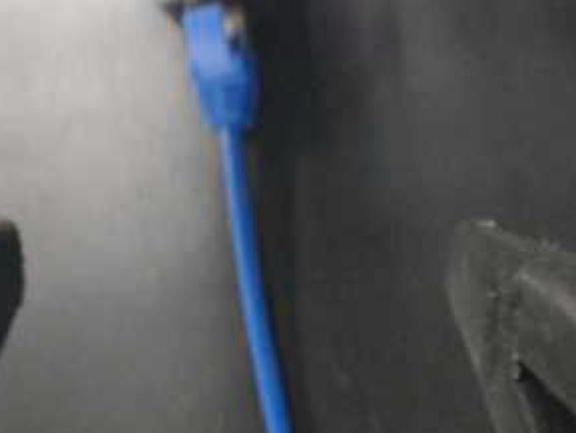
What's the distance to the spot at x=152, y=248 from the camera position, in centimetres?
25.8 cm

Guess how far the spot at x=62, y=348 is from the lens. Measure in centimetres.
25.5 cm

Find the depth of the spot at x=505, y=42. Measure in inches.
10.2 in

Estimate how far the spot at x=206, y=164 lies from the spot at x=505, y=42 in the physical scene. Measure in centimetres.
6.4 cm

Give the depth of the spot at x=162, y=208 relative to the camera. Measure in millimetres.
260 mm

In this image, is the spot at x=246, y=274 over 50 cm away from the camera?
No

